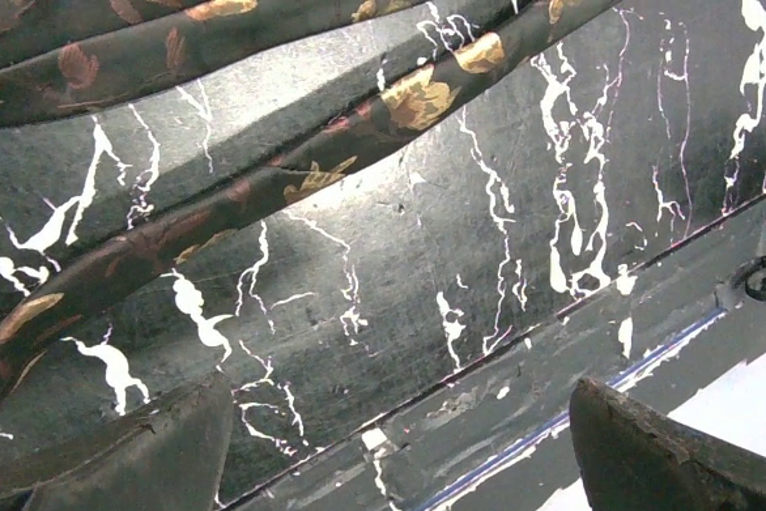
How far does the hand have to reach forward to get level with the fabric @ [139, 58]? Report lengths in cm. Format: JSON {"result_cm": 8.2}
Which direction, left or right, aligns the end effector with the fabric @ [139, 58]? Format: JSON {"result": "left"}
